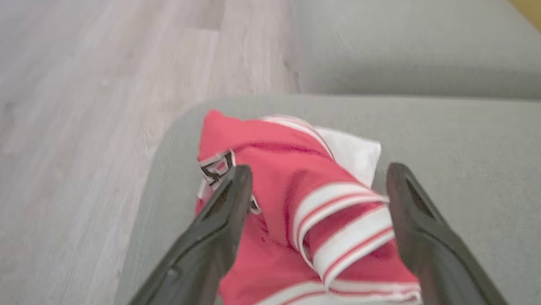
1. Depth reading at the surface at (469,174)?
The surface at (469,174) sits about 16.2 inches away.
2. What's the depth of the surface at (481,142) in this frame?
About 17.9 inches.
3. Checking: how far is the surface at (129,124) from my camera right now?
Around 37.5 inches.
